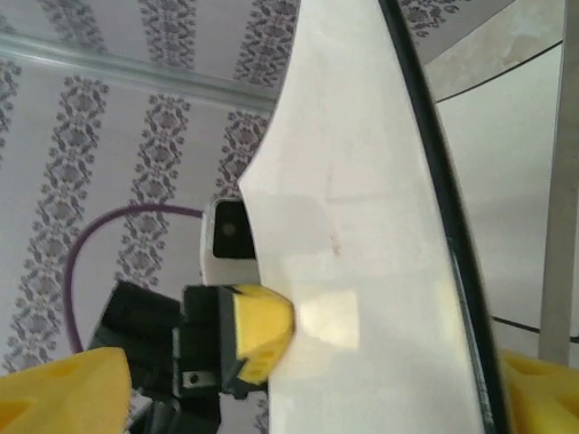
- Can you tell how far point 165,125 is from the camera? Give it in cm. A rough figure will do.
- Approx. 75 centimeters
- Can you tell how far point 542,200 is from the camera? Give it in cm. A rough figure will do.
- Approx. 35 centimeters
- Can you tell how far point 69,227 is from the camera? Give it in cm. A rough figure will do.
- Approx. 72 centimeters
- Can you tell how far point 143,427 is from the camera? Give it in cm. A rough figure will do.
- Approx. 37 centimeters
